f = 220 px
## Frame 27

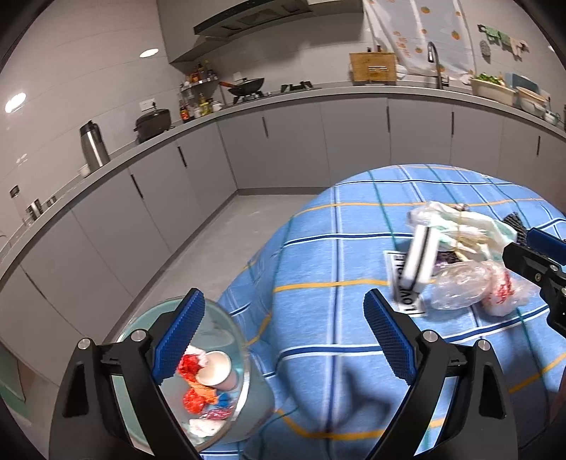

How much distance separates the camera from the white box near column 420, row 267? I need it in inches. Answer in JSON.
{"value_in": 7}
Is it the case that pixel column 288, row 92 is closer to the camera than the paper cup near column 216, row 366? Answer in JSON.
{"value": false}
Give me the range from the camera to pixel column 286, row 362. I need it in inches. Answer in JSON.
{"value_in": 7}
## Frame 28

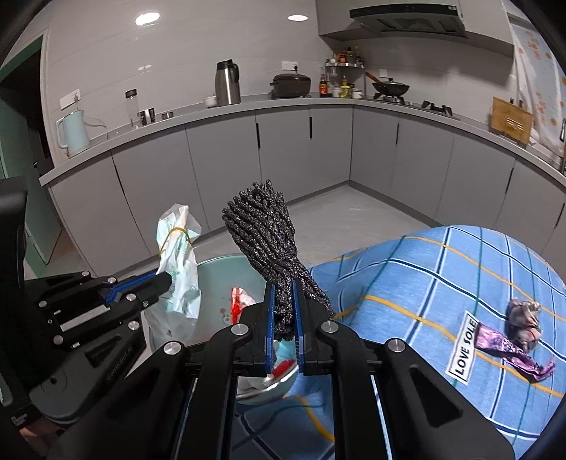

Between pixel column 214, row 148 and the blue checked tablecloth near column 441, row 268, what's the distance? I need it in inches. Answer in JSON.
{"value_in": 43}
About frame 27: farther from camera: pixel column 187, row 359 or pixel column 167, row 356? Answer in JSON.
{"value": "pixel column 187, row 359"}
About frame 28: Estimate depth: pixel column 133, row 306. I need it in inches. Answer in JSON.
{"value_in": 4}
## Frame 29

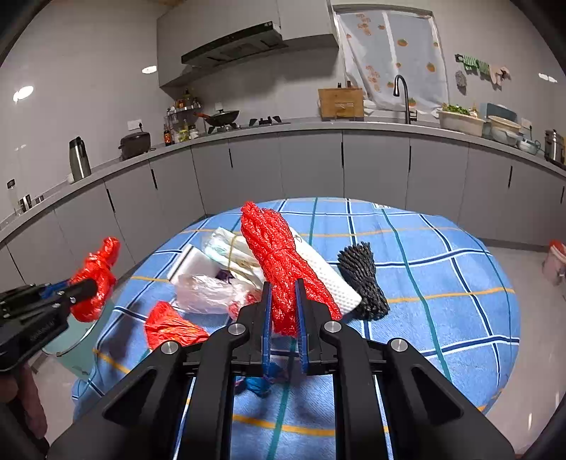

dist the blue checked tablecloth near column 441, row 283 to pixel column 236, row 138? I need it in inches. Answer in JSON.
{"value_in": 61}
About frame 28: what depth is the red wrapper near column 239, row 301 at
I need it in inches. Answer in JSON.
{"value_in": 14}
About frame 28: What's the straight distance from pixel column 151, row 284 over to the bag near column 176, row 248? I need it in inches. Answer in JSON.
{"value_in": 2}
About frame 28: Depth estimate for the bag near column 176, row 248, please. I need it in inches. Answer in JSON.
{"value_in": 7}
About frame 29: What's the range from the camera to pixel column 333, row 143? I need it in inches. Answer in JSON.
{"value_in": 50}
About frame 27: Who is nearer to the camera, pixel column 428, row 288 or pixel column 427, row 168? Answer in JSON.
{"value": "pixel column 428, row 288"}
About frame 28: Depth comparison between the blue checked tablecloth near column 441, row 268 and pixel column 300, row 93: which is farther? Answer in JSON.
{"value": "pixel column 300, row 93"}
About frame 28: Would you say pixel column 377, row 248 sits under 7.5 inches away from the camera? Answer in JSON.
{"value": false}
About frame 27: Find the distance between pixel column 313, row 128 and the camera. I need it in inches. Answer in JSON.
{"value_in": 51}
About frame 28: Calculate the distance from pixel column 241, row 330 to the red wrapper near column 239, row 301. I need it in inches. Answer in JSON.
{"value_in": 12}
